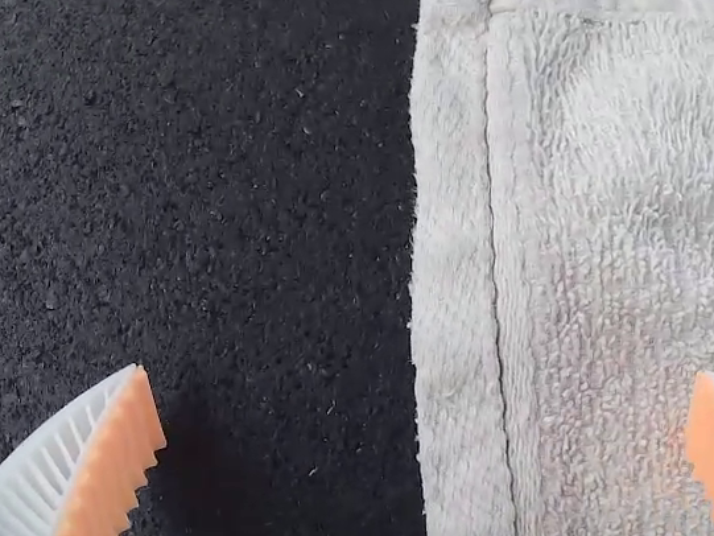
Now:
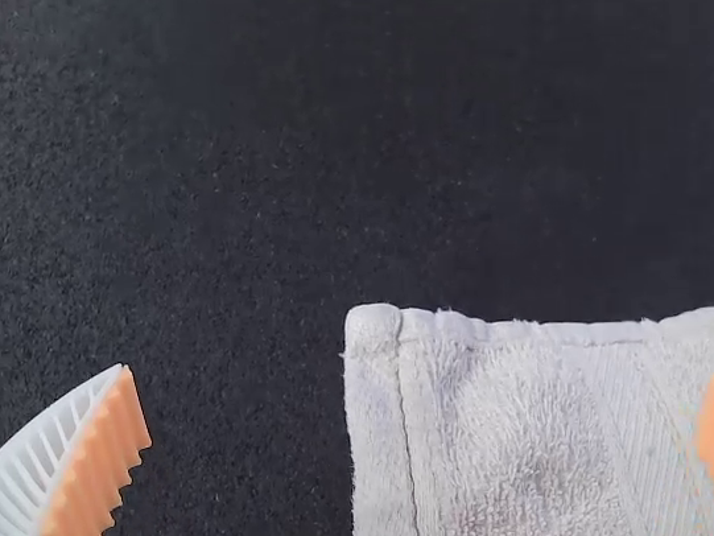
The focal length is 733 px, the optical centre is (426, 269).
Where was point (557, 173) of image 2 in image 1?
out of view
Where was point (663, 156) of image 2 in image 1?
out of view
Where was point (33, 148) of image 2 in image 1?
out of view
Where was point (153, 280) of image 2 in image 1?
out of view
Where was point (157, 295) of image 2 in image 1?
out of view
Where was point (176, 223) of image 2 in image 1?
out of view
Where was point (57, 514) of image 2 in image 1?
on the gripper
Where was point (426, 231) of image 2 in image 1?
out of view
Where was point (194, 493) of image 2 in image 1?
out of view
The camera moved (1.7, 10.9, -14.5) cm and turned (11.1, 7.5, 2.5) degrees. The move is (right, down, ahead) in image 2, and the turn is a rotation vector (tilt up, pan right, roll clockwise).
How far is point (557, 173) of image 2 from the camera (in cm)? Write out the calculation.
Match in image 1: out of view, so can't triangulate
Depth ≈ 24.3 cm
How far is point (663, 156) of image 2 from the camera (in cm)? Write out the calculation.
Match in image 1: out of view, so can't triangulate
Depth ≈ 25.3 cm
